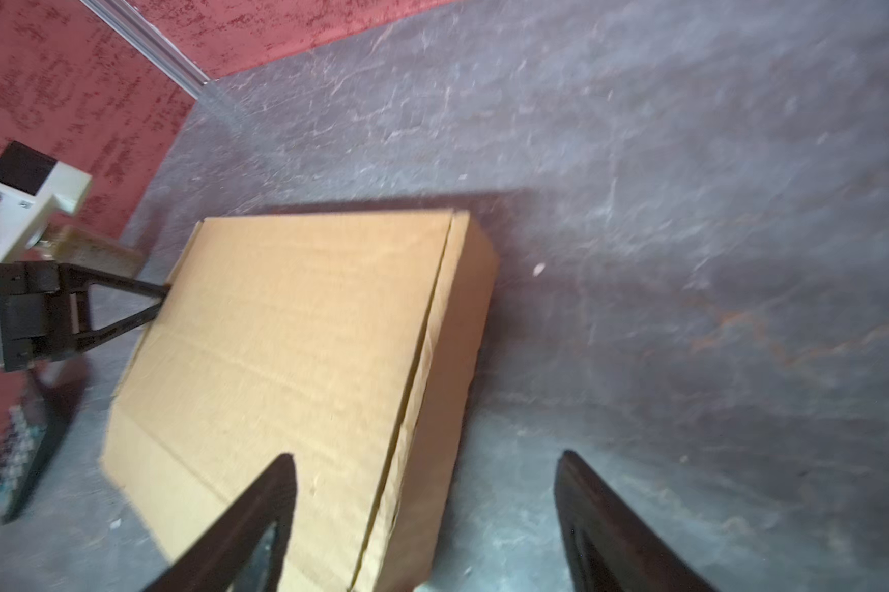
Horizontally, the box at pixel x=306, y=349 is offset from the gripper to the left.
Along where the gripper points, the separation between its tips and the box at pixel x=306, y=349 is 101 millimetres.
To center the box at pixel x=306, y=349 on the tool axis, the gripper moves 65 millimetres to the left and 38 millimetres down.
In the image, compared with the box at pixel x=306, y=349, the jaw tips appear lower.
